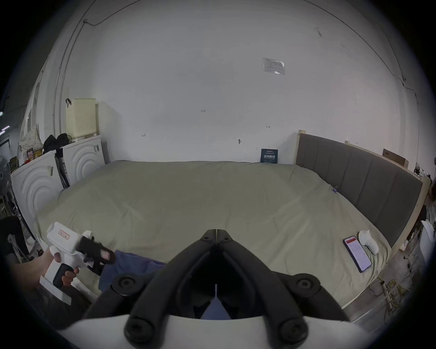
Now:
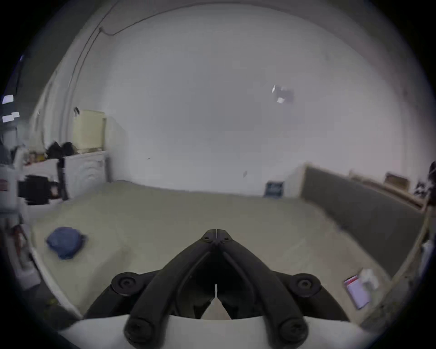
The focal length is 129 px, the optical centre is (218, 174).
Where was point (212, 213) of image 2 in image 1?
[208, 178]
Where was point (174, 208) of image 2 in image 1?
[171, 176]
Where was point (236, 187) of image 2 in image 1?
[231, 155]
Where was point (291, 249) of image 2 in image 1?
[284, 207]
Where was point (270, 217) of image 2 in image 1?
[263, 180]
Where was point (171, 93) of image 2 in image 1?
[161, 71]
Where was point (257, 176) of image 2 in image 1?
[251, 144]
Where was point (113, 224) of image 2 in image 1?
[113, 197]
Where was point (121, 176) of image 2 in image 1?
[118, 157]
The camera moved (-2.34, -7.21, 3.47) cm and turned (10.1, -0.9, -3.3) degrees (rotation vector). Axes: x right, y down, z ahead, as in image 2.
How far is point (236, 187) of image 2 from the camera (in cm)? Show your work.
Same point in image 1: (231, 155)
Lens distortion: small
Corrected for the turn = (231, 155) rotated by (-10.1, 0.9, 3.3) degrees = (233, 179)
Parallax in y = 179 - 187 = -8 px, too small to triangulate
Depth by eye ≈ 119.4 cm
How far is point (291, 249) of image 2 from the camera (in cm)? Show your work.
Same point in image 1: (284, 207)
Lens distortion: too large to triangulate
Depth by eye ≈ 43.9 cm
